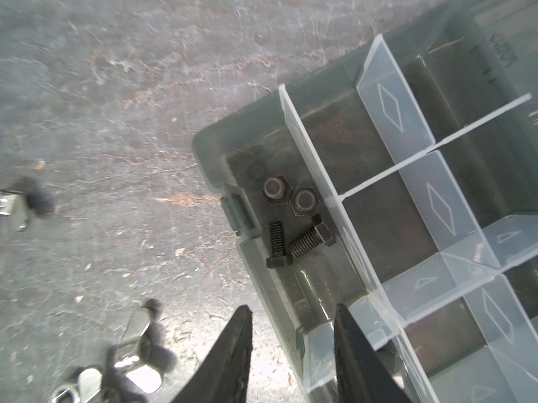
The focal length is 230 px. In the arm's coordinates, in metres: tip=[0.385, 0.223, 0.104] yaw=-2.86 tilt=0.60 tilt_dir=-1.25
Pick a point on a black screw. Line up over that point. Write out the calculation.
Black screw: at (279, 259)
Where the gripper would land: (293, 276)
Offset right in the picture ≈ -0.010 m
Offset up in the picture ≈ 0.014 m
Picture right, in the arm's axes = (cos(yaw), sin(yaw)) = (cos(-2.86), sin(-2.86)) = (-0.961, -0.278)
Picture up, in the arm's axes = (-sin(yaw), cos(yaw)) = (0.278, -0.961)
Move = offset right * picture right + offset up * picture up = -0.010 * (-0.961, -0.278) + 0.014 * (0.278, -0.961) = (0.014, -0.011) m
New position = tip + move = (0.385, 0.223) + (0.014, -0.011) = (0.399, 0.212) m
Distance to move = sqrt(0.014^2 + (-0.011)^2) = 0.018 m
Lined up to begin with (within 0.02 m)? 0.018 < 0.02, so yes
